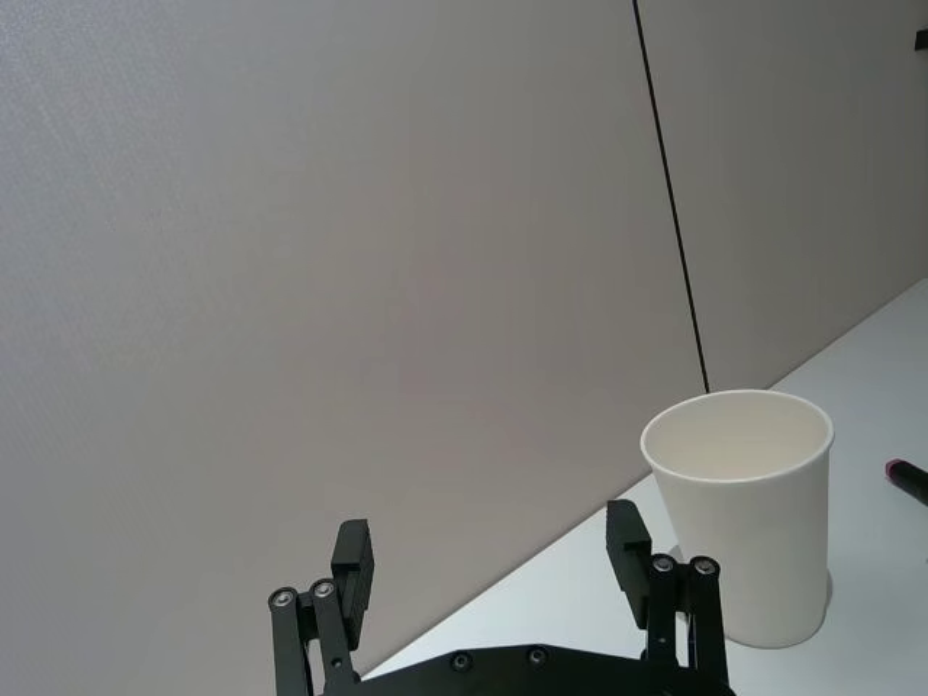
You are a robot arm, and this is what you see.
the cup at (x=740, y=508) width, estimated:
7.4 cm
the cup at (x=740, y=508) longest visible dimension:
13.4 cm
